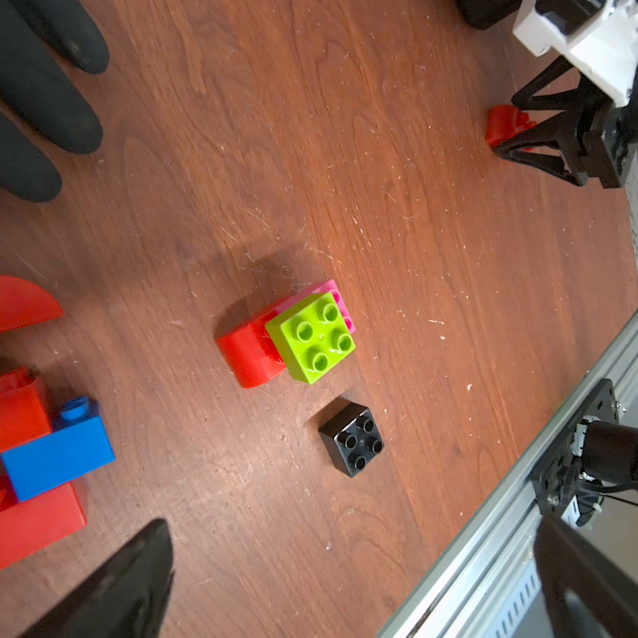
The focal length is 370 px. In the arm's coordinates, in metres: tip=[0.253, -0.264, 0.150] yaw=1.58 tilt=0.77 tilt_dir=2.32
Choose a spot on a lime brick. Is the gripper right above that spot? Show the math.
Lime brick: pixel (312, 336)
Spot straight below the gripper: (215, 417)
Gap right in the image: about 0.028 m
Gap up in the image: about 0.043 m
Image right, in the arm's axes = (cos(yaw), sin(yaw)) = (cos(1.58), sin(1.58)) = (-0.009, 1.000)
Image up, in the arm's axes = (-sin(yaw), cos(yaw)) = (-1.000, -0.009)
Move = gap right * image right + gap up * image up = 0.028 * (-0.009, 1.000) + 0.043 * (-1.000, -0.009) = (-0.043, 0.028) m
Goal = tip + move = (0.253, -0.264) + (-0.043, 0.028) = (0.210, -0.236) m
Distance to move = sqrt((-0.043)^2 + 0.028^2) = 0.051 m
Lined up (within 0.02 m)? 0.051 >= 0.02, so no
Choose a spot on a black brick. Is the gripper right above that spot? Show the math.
Black brick: pixel (351, 438)
Spot straight below the gripper: (215, 417)
Gap right in the image: about 0.080 m
Gap up in the image: about -0.021 m
Image right, in the arm's axes = (cos(yaw), sin(yaw)) = (cos(1.58), sin(1.58)) = (-0.009, 1.000)
Image up, in the arm's axes = (-sin(yaw), cos(yaw)) = (-1.000, -0.009)
Move = gap right * image right + gap up * image up = 0.080 * (-0.009, 1.000) + (-0.021) * (-1.000, -0.009) = (0.020, 0.080) m
Goal = tip + move = (0.253, -0.264) + (0.020, 0.080) = (0.273, -0.184) m
Distance to move = sqrt(0.020^2 + 0.080^2) = 0.082 m
Lined up (within 0.02 m)? 0.082 >= 0.02, so no
